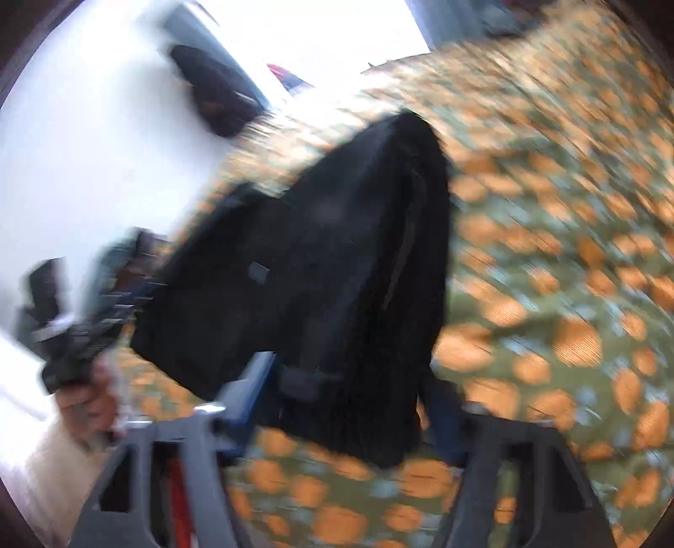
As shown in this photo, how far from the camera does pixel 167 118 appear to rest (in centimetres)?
159.4

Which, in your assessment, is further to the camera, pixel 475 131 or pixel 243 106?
pixel 243 106

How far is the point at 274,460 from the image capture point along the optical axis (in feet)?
0.745

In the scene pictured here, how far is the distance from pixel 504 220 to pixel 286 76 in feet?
10.950

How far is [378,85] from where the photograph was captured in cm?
74.6

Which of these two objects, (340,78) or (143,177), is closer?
(340,78)

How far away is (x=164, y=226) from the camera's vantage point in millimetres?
1805

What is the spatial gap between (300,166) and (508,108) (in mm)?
521

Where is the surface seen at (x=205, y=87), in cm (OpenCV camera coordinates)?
(-124.4, -186.1, 159.8)

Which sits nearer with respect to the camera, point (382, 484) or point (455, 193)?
point (382, 484)

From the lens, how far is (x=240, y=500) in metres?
0.211

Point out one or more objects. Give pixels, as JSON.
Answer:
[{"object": "pants", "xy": [337, 270]}]

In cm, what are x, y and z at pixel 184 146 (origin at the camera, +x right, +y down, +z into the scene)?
(-145.5, -133.3, 182.5)

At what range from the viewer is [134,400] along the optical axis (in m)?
0.416

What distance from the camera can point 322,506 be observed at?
179 millimetres

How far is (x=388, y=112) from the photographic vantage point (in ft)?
1.879

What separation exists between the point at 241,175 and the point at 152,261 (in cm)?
111.1

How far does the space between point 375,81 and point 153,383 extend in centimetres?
123.6
